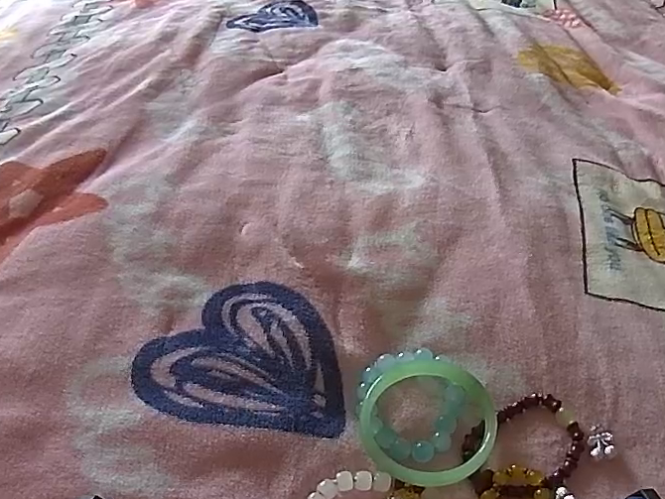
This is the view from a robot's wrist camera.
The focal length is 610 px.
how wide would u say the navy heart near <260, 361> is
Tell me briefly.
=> I'd put it at 11.7 centimetres.
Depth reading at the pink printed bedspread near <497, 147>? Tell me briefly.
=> Around 50.5 centimetres.
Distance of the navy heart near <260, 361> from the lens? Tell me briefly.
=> Approximately 35.4 centimetres.
